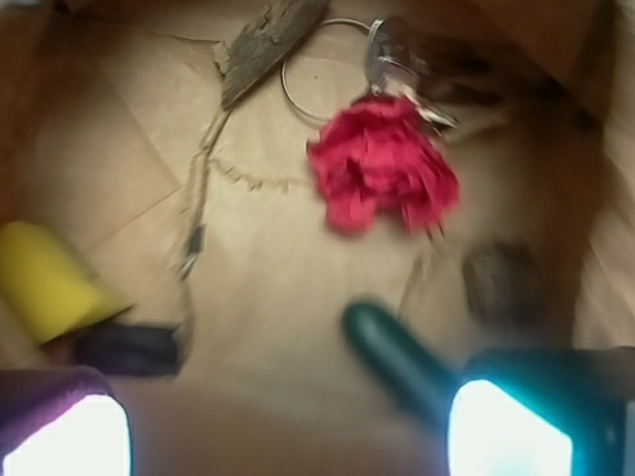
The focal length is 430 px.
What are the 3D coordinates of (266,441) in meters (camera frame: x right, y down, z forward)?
(-0.023, 0.095, 0.194)

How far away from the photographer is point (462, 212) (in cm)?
20.5

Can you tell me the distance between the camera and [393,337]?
0.607 feet

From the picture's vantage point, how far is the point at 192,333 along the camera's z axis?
0.195 meters

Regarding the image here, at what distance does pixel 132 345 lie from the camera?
0.190 m

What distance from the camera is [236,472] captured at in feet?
0.630

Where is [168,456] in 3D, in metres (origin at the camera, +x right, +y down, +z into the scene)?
(-0.069, 0.103, 0.189)

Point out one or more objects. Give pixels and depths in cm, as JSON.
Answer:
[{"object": "plastic pickle", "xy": [393, 354], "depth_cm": 18.4}]

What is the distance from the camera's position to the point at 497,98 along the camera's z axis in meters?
0.202

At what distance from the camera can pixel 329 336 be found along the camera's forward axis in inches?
7.93

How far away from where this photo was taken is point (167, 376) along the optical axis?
0.192 meters
